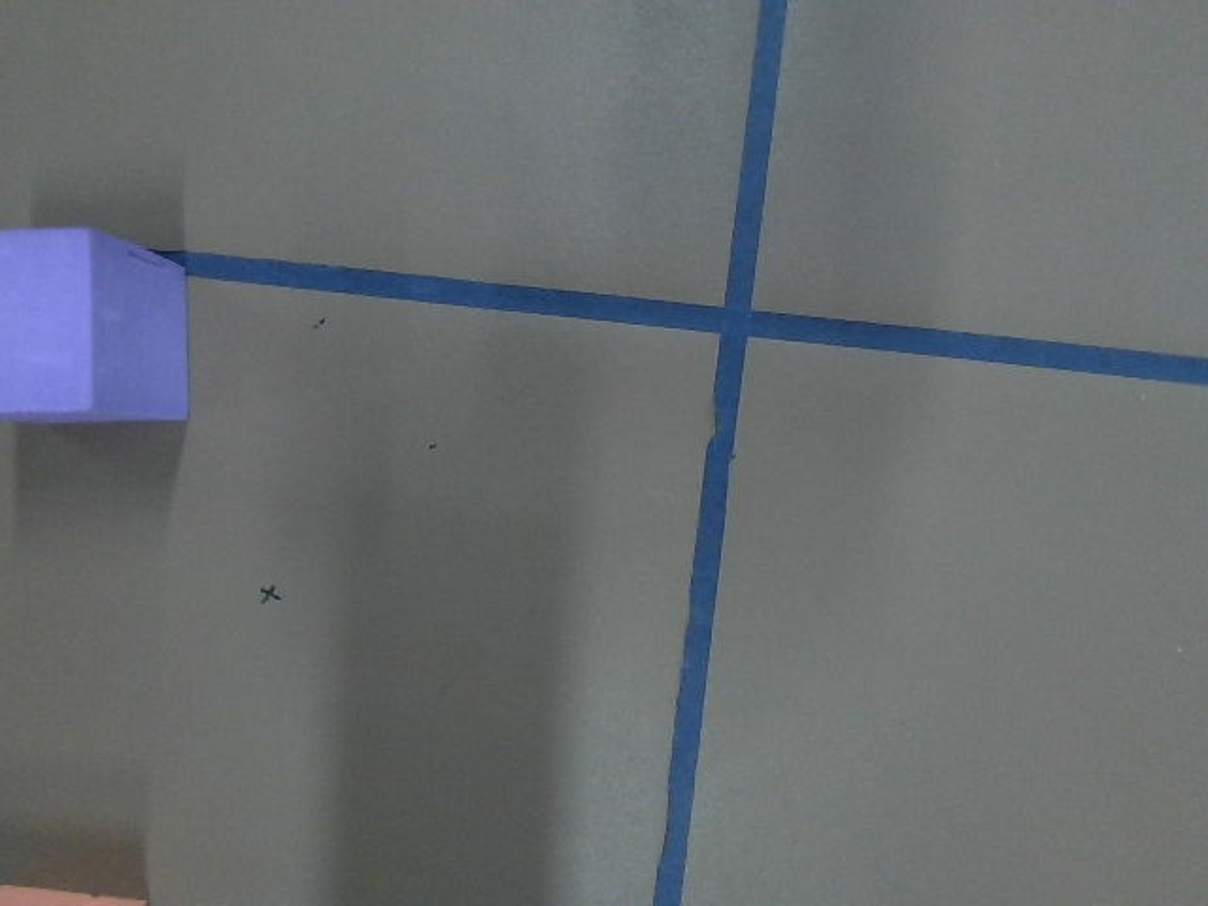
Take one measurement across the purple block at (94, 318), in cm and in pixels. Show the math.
Actual size: about 6.2 cm
Opposite edges: (94, 231), (94, 421)
Size in pixels = 421 - 231 = 190 px
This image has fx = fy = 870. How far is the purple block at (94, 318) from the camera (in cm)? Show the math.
Depth = focal length * actual size / size in pixels = 870 * 6.2 / 190 = 28.4 cm
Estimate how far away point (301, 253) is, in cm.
33.8
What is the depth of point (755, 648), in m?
0.330
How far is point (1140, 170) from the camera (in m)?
0.326
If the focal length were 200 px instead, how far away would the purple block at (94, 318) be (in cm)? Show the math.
Depth = focal length * actual size / size in pixels = 200 * 6.2 / 190 = 6.5 cm
